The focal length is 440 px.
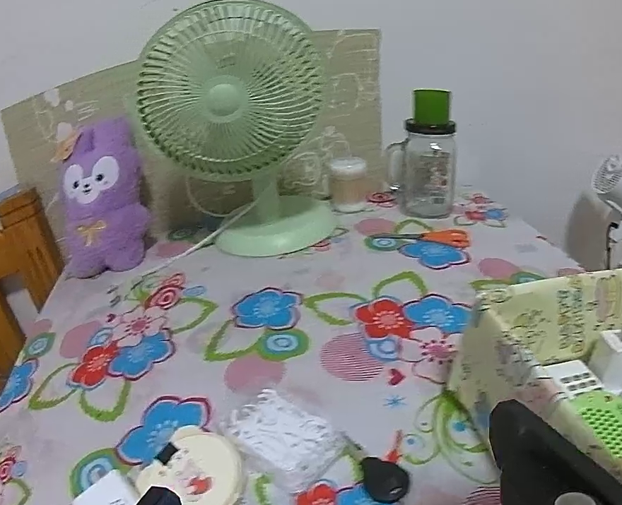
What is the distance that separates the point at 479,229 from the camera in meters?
0.588

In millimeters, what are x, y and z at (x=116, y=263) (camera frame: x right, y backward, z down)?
(-280, -586, 2)

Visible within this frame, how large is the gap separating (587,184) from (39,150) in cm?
104.8

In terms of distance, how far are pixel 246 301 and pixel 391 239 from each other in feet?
0.709

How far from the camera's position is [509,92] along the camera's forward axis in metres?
0.708

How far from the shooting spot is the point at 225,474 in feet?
0.850

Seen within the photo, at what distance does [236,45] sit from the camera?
16.33 inches

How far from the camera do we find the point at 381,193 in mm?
736

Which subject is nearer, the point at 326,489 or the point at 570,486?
the point at 570,486

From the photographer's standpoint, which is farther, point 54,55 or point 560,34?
point 560,34

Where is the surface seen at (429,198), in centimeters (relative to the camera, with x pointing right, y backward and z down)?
(16.7, -61.4, -8.3)

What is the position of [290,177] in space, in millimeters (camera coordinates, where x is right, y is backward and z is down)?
(-34, -716, -125)

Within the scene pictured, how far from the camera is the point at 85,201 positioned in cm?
55.8

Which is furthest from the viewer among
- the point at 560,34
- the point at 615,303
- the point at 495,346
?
the point at 560,34

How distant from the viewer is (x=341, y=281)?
0.491 metres

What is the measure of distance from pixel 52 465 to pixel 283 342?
0.243m

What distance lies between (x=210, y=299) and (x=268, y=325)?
95 mm

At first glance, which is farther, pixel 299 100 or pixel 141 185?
pixel 141 185

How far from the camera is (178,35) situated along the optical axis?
16.15 inches

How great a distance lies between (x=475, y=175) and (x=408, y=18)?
1.048 ft

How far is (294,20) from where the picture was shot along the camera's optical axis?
415 millimetres

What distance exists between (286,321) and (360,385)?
0.399 feet

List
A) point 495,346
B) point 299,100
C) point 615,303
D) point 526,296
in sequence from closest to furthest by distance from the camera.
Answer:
point 495,346 → point 526,296 → point 615,303 → point 299,100
